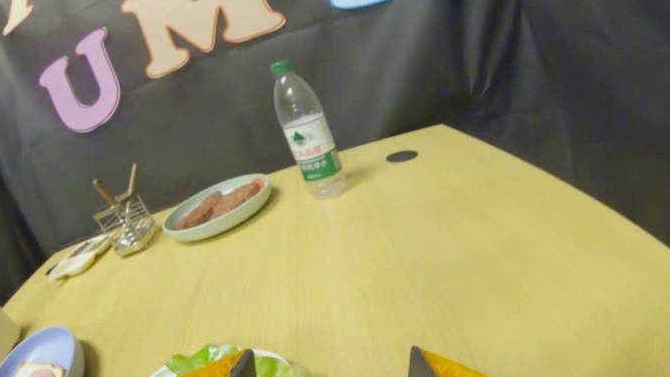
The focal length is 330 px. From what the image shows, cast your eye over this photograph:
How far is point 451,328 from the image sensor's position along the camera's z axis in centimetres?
20.2

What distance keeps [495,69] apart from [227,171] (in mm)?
749

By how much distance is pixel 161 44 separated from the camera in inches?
27.30

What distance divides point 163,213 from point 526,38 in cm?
104.1

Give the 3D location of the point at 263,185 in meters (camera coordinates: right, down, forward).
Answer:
(-0.131, -0.008, 0.591)

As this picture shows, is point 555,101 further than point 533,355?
Yes

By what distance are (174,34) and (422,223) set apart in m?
0.80

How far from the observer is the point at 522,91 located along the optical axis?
0.69 meters

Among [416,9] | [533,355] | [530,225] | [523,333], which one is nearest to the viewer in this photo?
[533,355]

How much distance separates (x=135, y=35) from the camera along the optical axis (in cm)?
66.8

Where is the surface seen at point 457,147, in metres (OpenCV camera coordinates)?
(0.210, -0.086, 0.536)

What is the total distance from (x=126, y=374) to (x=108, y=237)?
1.223 feet

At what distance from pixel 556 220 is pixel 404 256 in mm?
167

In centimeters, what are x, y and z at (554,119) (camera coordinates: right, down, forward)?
(55.5, -22.4, 68.7)

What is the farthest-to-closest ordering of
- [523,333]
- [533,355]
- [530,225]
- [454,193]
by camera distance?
[454,193]
[530,225]
[523,333]
[533,355]

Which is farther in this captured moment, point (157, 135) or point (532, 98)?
point (157, 135)

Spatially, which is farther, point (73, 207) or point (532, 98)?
point (73, 207)

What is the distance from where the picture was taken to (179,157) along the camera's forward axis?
0.82 meters

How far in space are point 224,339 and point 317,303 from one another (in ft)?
0.32

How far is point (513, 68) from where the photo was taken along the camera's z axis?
680mm

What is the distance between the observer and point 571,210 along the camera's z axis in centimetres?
28.5

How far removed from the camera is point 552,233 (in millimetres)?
264

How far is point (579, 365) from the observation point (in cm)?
13.0
